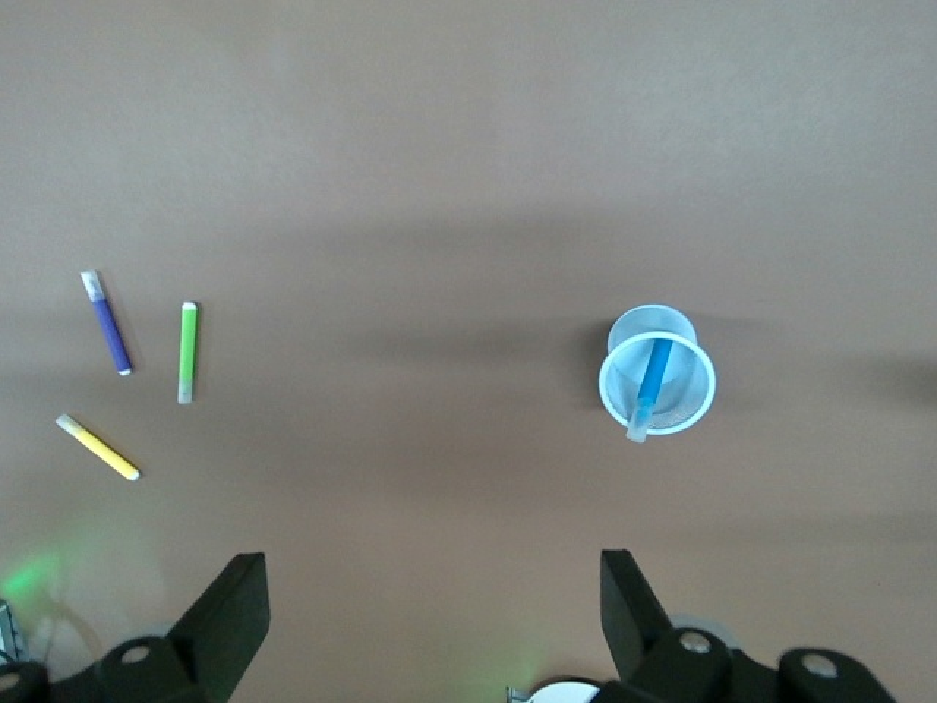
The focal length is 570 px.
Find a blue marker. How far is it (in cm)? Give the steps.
Location: (92, 284)
Endpoints: (88, 272), (127, 374)
Size in pixels = √((127 − 88)² + (374 − 272)²) = 109 px
Physical size ≈ 13.2 cm
Distance from the camera = focal length × physical size / size in pixels = 570 × 13.2 / 109 = 69.0 cm
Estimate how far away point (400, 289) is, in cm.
59.3
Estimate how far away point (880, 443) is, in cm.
52.2
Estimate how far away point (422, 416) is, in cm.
63.4
